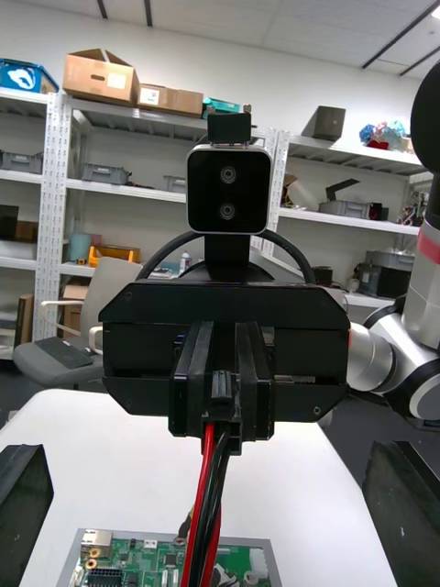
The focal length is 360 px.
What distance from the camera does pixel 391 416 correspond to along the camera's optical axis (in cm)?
268.8

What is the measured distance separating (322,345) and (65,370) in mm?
1656

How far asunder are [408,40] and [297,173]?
4.103 feet

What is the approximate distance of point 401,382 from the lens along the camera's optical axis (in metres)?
0.374

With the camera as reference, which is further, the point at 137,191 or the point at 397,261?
the point at 397,261

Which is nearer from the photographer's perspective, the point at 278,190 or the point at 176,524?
the point at 176,524

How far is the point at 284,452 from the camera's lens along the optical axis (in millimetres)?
798

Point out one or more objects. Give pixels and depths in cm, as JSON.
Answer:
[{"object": "small black plug", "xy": [221, 395], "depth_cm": 11.5}]

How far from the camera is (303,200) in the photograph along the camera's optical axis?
10.172 feet

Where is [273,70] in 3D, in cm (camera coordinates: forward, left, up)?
(302.0, -48.0, 188.3)

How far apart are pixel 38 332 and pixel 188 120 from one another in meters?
1.765

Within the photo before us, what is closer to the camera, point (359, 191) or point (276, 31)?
point (276, 31)

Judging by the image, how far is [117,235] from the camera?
9.820 feet

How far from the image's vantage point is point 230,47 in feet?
9.716

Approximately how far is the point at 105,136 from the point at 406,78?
266.2 cm

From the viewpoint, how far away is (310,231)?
10.408ft

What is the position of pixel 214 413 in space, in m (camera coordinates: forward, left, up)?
(0.112, 0.001, -0.038)

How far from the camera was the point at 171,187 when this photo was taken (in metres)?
2.602
